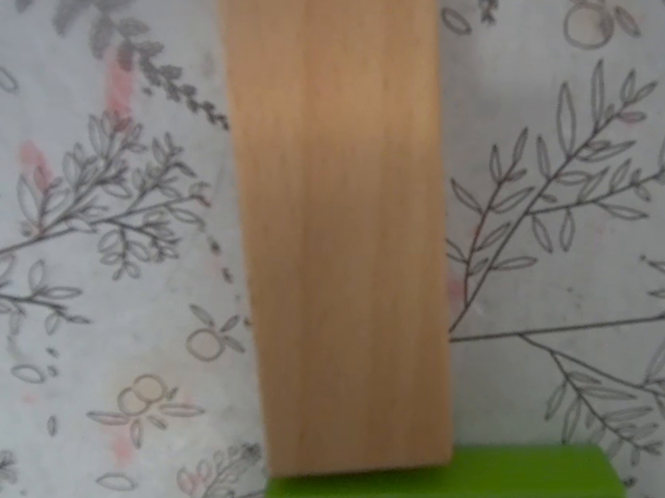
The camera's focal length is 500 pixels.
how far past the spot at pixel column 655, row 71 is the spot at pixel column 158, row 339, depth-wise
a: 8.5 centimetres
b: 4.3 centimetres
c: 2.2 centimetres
c
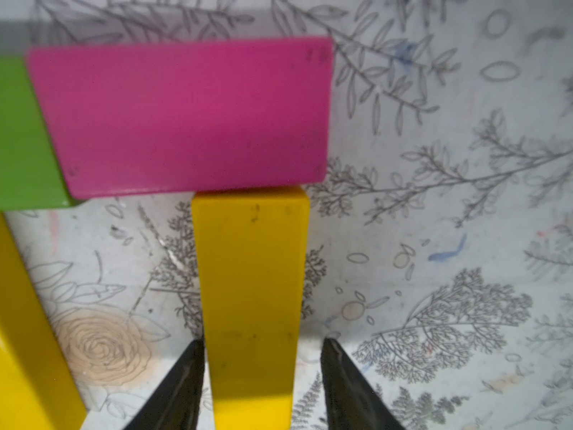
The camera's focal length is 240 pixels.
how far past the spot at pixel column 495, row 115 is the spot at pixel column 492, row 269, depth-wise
2.3 centimetres
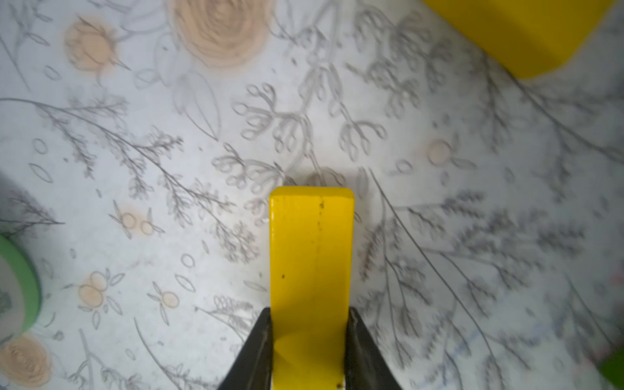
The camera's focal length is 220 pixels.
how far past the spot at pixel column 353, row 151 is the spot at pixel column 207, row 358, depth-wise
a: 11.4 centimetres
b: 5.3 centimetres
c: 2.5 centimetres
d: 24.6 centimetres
c
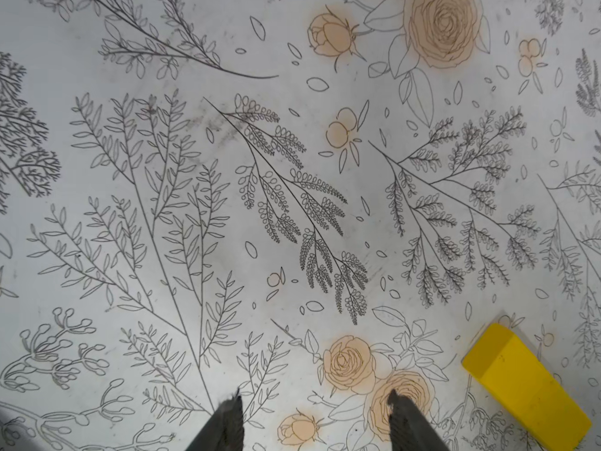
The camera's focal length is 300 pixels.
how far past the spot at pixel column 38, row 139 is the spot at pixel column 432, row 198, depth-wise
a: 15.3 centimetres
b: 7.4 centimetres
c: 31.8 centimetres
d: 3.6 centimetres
d
